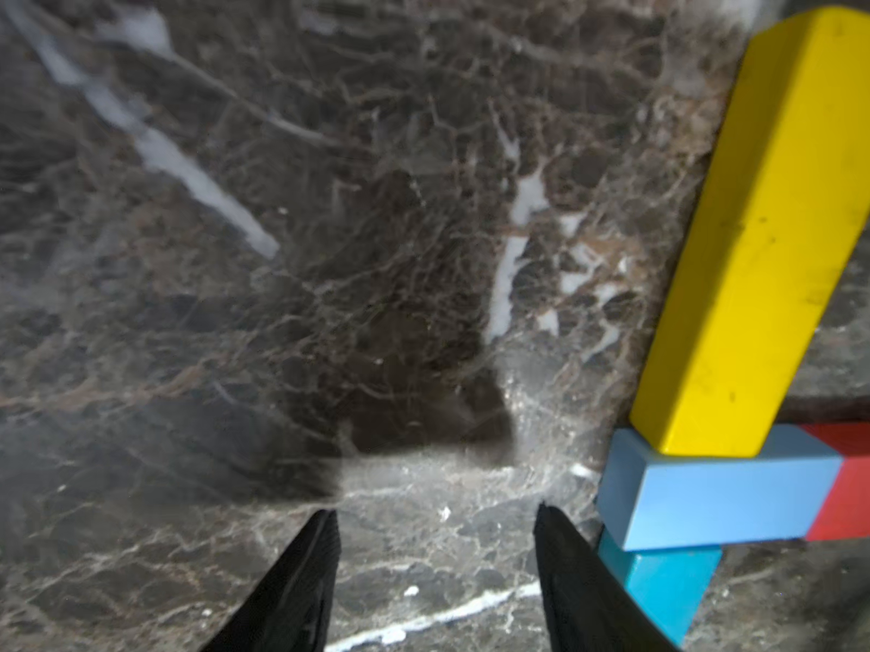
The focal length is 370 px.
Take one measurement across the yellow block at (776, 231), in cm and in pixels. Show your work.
Actual size ≈ 3.3 cm
Edges: (700, 197), (845, 263)
Size in the image = √((845 − 700)² + (263 − 197)²) = 159 px
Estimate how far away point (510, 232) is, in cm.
8.3
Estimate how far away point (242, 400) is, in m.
0.089
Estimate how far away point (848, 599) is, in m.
0.146
